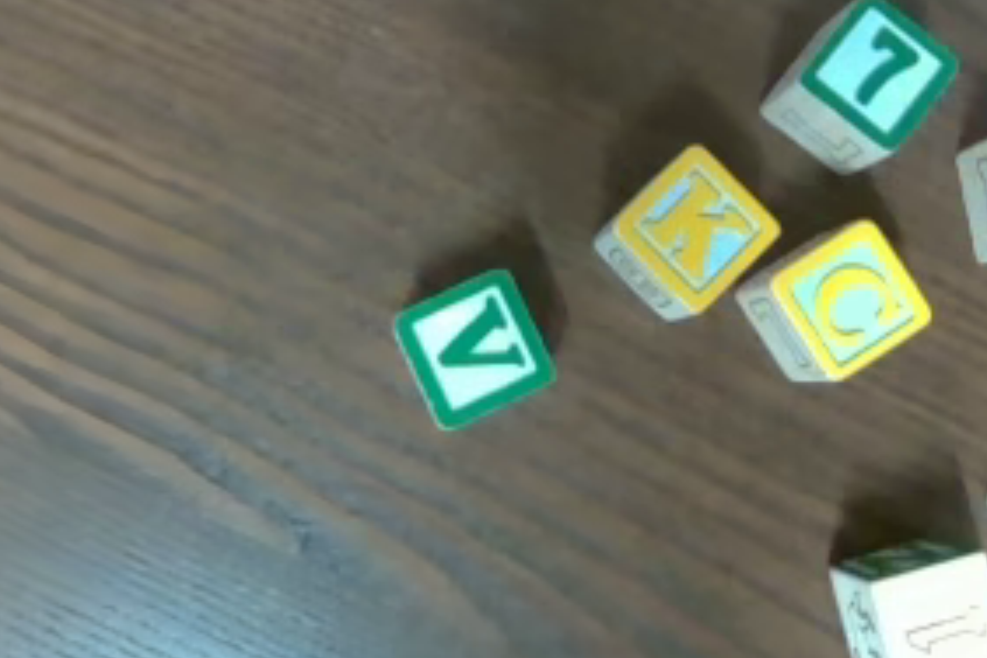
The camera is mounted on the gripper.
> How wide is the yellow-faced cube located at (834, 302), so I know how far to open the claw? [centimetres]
About 3.7 centimetres.
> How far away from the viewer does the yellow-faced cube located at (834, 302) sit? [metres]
About 0.271 metres.
